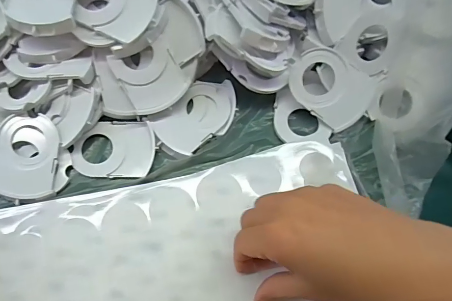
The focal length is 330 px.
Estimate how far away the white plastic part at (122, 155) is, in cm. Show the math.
Edges: (71, 152), (155, 152)
Physical span: about 7.7 cm
Apparent span = 155 - 71 = 84 px
Distance from the camera = focal length * physical span / apparent span = 330 * 7.7 / 84 = 30.2 cm
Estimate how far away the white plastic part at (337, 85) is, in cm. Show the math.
Edges: (296, 61), (363, 115)
Physical span: about 7.9 cm
Apparent span = sqrt((363 - 296)^2 + (115 - 61)^2) = 86 px
Distance from the camera = focal length * physical span / apparent span = 330 * 7.9 / 86 = 30.3 cm
